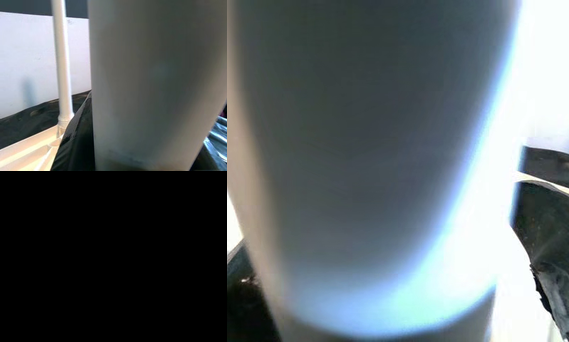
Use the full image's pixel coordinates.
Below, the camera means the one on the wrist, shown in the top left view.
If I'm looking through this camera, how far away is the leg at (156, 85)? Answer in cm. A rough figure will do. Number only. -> 5
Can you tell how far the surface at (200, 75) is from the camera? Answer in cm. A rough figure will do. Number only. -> 4
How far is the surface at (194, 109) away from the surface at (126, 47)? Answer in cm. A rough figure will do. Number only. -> 3
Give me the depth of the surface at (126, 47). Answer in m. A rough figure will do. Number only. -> 0.04
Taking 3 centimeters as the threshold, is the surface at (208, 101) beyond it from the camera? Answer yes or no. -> Yes.
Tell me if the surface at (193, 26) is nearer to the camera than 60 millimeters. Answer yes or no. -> Yes.
